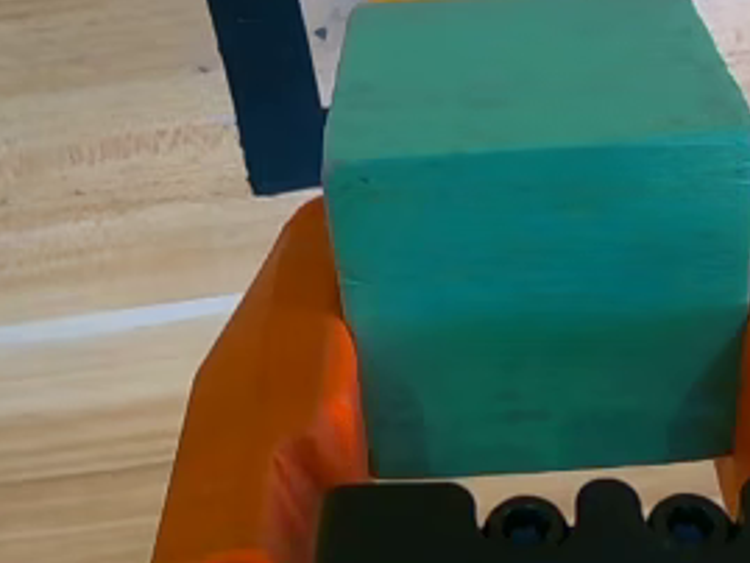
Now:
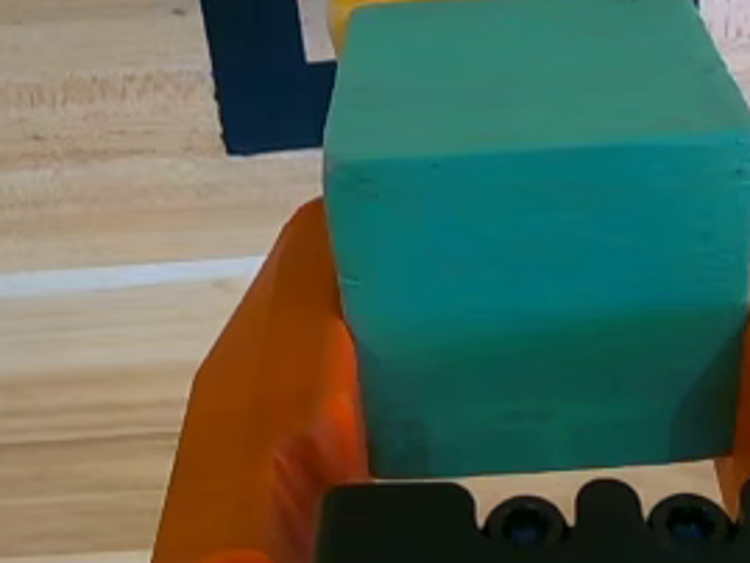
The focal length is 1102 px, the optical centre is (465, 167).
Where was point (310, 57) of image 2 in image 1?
[325, 103]
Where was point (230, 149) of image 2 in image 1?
[256, 190]
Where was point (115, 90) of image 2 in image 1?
[148, 145]
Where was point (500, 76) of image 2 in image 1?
moved
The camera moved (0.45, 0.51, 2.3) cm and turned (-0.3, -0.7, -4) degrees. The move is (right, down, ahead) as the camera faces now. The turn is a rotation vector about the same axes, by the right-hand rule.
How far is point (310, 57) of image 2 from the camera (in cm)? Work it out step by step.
Same point in image 1: (325, 103)
Lens distortion: small
Without the rotation = (325, 103) rotated by (0.3, 0.7, 4) degrees = (344, 88)
Shift in x = 344 - 310 = 34 px
Pixels from centre = 344 - 465 = -121 px
Depth = (focal length · move right - pixels from centre · move ahead) / shift = (1102 · 0.45 - (-121) · 2.3) / 34 = (495.9 - (-278.3)) / 34 = 774.2 / 34 = 22.8 cm
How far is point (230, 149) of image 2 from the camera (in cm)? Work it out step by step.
Same point in image 1: (256, 190)
Lens distortion: small
Without the rotation = (256, 190) rotated by (0.3, 0.7, 4) degrees = (269, 170)
Shift in x = 269 - 230 = 39 px
Pixels from centre = 269 - 465 = -196 px
Depth = (focal length · move right - pixels from centre · move ahead) / shift = (1102 · 0.45 - (-196) · 2.3) / 39 = (495.9 - (-450.8)) / 39 = 946.7 / 39 = 24.3 cm
